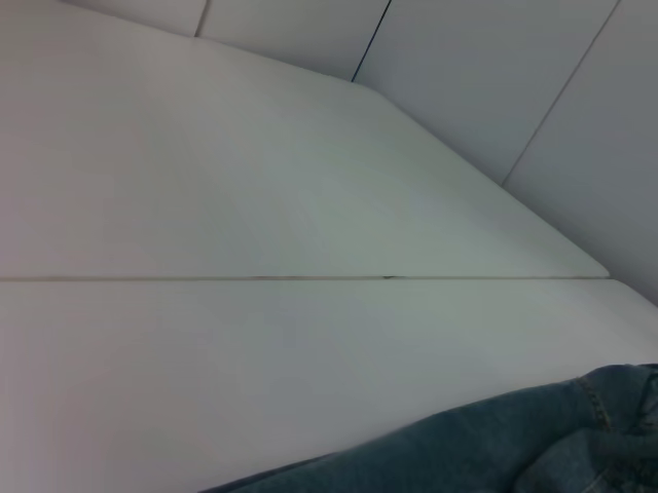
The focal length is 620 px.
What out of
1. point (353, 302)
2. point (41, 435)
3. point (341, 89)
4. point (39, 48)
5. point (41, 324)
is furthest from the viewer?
point (341, 89)

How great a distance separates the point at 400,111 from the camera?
44.56 inches

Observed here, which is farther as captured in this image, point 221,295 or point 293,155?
point 293,155

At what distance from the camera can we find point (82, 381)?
0.983 feet

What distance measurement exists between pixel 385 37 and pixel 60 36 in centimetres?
65.3

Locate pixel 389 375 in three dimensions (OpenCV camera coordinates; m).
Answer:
(0.044, 0.083, 0.414)

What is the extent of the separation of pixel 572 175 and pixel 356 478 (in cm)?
73.8

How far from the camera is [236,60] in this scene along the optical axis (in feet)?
3.057

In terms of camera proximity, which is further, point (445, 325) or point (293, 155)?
point (293, 155)

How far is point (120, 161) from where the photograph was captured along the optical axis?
0.502 metres

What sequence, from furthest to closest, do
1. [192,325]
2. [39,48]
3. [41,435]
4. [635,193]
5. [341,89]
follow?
[341,89] > [635,193] > [39,48] > [192,325] > [41,435]

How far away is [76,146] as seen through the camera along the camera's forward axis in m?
0.492

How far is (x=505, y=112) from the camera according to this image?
100.1 centimetres

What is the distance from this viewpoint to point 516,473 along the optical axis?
0.368 m

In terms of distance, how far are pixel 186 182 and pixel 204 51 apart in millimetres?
434

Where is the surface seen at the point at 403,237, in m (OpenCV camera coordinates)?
(0.082, -0.012, 0.630)

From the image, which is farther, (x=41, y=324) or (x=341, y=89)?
(x=341, y=89)

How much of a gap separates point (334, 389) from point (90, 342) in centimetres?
14.2

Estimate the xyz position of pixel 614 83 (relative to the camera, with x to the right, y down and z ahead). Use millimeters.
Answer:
(405, -231, 879)

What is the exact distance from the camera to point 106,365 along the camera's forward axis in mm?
314

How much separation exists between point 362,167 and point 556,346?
31.4cm

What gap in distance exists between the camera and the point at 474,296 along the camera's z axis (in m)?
0.583

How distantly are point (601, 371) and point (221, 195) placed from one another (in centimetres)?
33.4
